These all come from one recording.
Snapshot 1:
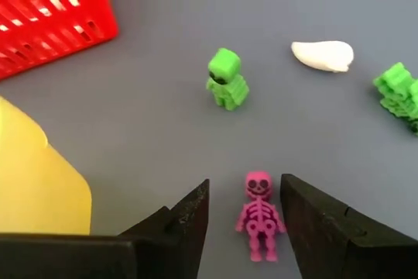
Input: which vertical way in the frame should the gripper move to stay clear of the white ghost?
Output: Down.
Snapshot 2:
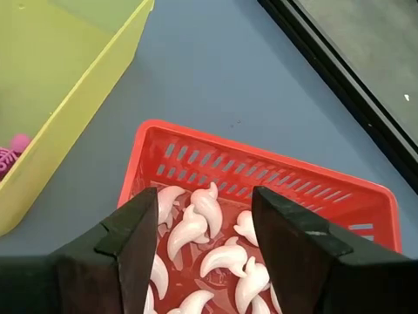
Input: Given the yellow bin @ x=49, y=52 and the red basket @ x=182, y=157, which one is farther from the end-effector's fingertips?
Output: The yellow bin.
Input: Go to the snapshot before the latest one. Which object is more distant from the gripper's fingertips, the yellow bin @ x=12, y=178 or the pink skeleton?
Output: The yellow bin.
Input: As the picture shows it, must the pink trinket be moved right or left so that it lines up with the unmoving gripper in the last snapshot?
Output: Right.
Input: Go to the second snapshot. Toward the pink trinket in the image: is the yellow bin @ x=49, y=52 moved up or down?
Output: Down.
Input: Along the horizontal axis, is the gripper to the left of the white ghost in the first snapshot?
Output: Yes.
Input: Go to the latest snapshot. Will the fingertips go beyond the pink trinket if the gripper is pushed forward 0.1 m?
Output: Yes.
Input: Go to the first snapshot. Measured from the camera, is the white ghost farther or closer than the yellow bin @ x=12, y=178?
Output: Farther.
